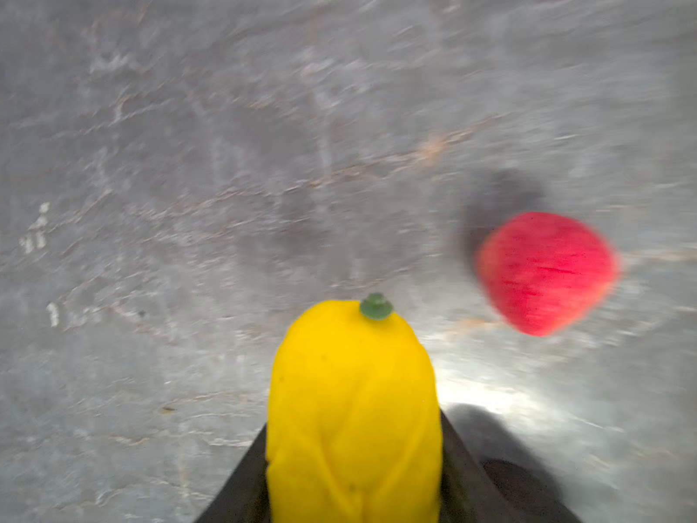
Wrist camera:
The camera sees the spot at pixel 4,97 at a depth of 0.193 m.
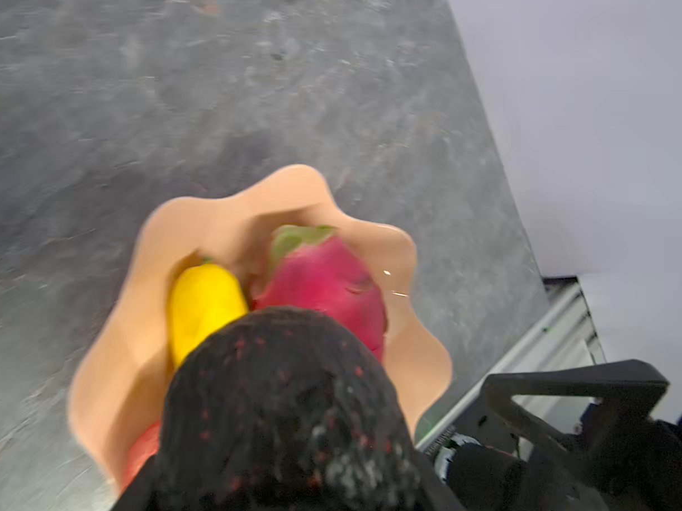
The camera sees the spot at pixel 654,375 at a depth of 0.209 m.
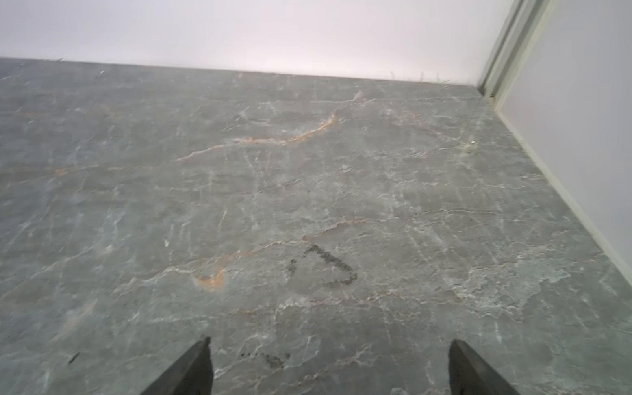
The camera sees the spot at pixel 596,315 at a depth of 0.175 m.
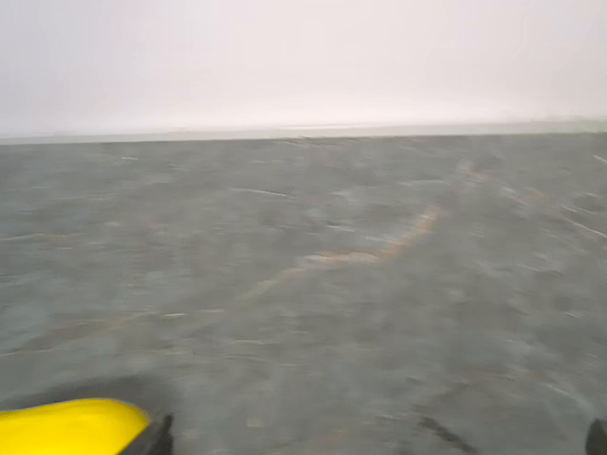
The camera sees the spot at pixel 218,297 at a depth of 0.384 m.
